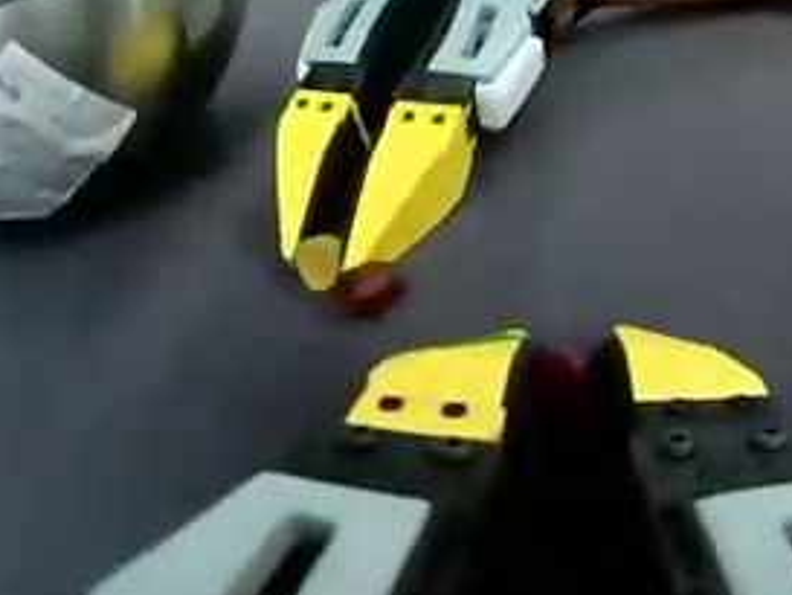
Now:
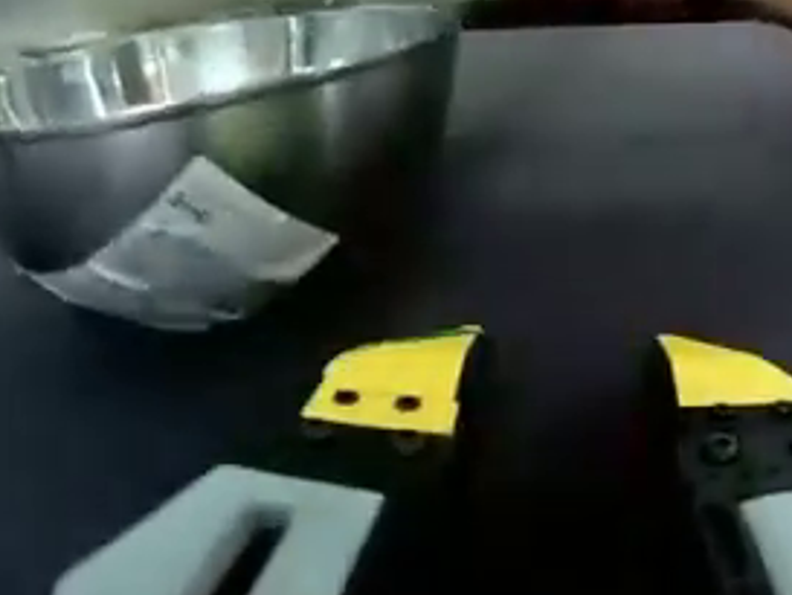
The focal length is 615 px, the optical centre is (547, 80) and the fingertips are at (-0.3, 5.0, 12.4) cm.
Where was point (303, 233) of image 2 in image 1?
[103, 108]
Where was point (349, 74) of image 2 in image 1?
out of view
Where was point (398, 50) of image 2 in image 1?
out of view
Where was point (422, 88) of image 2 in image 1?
out of view
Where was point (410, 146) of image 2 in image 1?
[208, 27]
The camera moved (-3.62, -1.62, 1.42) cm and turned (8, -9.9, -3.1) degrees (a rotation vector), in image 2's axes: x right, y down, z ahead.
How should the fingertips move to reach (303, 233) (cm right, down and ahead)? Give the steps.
Same point in image 1: (103, 108)
Lens distortion: too large to triangulate
Depth ≈ 14.5 cm
Right of the camera ≈ -6.3 cm
Down from the camera ≈ 3.9 cm
Offset = (right, down, depth) - fingertips = (-6.3, 3.9, 14.5) - (-0.3, 5.0, 12.4) = (-6.0, -1.1, 2.1) cm
Between the fingers? no
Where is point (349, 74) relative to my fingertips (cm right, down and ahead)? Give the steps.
Same point in image 1: out of view, so can't triangulate
Depth ≈ 14.1 cm
Right of the camera ≈ -4.7 cm
Down from the camera ≈ -0.1 cm
Offset = (right, down, depth) - fingertips = (-4.7, -0.1, 14.1) - (-0.3, 5.0, 12.4) = (-4.4, -5.1, 1.7) cm
Between the fingers? no
